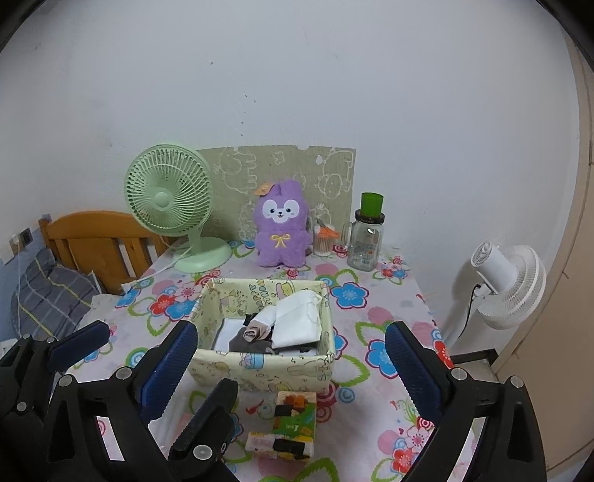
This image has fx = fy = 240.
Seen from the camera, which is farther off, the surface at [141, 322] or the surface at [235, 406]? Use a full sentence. Between the surface at [141, 322] and the surface at [235, 406], the more distant from the lens is the surface at [141, 322].
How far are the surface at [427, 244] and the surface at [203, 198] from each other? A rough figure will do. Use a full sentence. The actual distance between the surface at [427, 244] and the surface at [203, 198] is close to 665 mm.
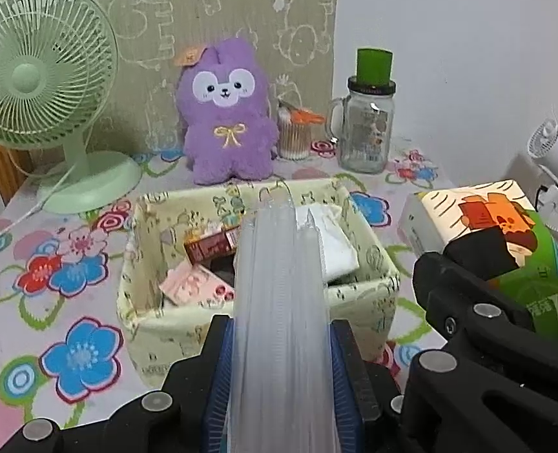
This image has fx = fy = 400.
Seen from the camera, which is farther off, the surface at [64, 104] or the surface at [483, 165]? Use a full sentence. Between the surface at [64, 104] and the surface at [483, 165], the more distant from the lens is the surface at [483, 165].
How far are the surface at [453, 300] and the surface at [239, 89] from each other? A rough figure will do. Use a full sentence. The actual distance between the surface at [453, 300] and the surface at [239, 89] is close to 513 mm.
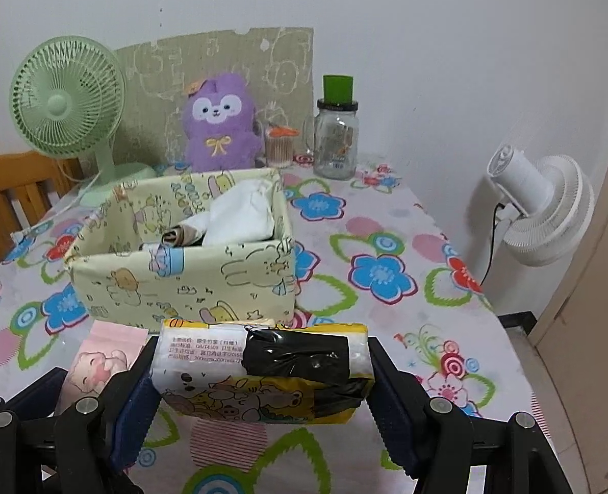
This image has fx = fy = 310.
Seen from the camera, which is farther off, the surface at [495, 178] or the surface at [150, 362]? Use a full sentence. Between the surface at [495, 178] and the surface at [150, 362], the more distant from the lens is the surface at [495, 178].
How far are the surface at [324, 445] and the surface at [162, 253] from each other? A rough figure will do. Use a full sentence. The actual distance between the surface at [324, 445] and the surface at [162, 253] is close to 189 mm.
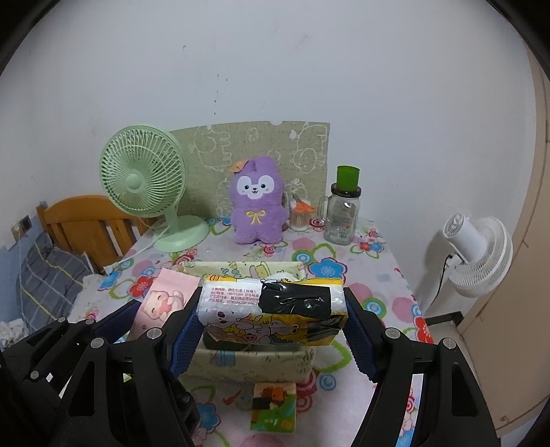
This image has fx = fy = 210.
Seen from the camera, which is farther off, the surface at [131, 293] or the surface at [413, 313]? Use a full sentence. Between the surface at [131, 293] and the surface at [413, 313], the more distant from the lens is the surface at [131, 293].
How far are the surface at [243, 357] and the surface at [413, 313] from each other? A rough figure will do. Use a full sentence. The actual distance between the surface at [243, 357] and the surface at [413, 313] is close to 326 mm.
